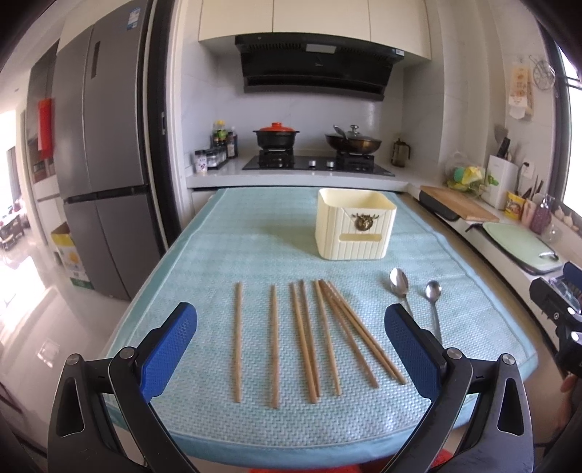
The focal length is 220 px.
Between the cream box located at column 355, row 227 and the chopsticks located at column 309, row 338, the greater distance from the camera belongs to the cream box.
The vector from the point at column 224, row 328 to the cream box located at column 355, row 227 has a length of 12 inches.
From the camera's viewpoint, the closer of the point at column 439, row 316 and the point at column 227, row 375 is the point at column 227, row 375.
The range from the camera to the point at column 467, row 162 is 33 inches.
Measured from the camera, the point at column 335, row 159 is 51 inches away.
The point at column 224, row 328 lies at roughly 13 inches from the camera.
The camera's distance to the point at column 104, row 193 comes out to 34 inches.
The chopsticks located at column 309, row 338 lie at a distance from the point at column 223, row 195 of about 28 inches.
